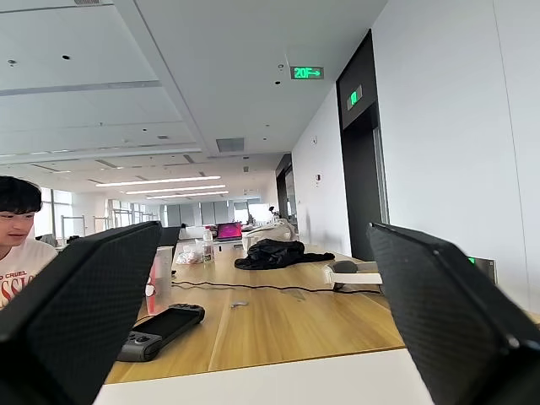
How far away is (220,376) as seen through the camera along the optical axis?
14.28 inches

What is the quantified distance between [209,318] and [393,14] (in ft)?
7.588

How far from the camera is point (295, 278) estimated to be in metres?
0.904

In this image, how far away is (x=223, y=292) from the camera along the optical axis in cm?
80.5

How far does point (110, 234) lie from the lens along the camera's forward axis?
0.068 m

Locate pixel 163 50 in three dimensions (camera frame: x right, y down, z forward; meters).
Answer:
(-0.867, -1.339, 2.064)

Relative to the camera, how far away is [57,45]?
192.3cm

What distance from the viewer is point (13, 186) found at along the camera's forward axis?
2.520 feet

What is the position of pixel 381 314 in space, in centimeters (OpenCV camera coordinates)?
(23.3, 20.6, 53.8)

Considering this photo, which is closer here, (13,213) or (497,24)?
(13,213)

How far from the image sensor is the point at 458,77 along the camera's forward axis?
1363 mm

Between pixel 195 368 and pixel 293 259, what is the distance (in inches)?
32.90

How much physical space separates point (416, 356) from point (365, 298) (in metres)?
0.627

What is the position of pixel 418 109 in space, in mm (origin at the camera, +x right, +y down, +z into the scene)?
(958, -696, 1665)

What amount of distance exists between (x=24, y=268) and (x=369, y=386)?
1.052 metres

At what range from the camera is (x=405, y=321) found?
0.074 metres

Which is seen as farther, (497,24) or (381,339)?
(497,24)

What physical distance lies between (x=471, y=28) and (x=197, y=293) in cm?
177.3

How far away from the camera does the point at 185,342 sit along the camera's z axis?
0.485m

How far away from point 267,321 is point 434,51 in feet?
5.952

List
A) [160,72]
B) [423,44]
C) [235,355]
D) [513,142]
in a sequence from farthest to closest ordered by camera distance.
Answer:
1. [160,72]
2. [423,44]
3. [513,142]
4. [235,355]

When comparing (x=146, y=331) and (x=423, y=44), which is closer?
(x=146, y=331)

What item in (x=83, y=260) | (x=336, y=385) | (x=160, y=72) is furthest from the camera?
(x=160, y=72)
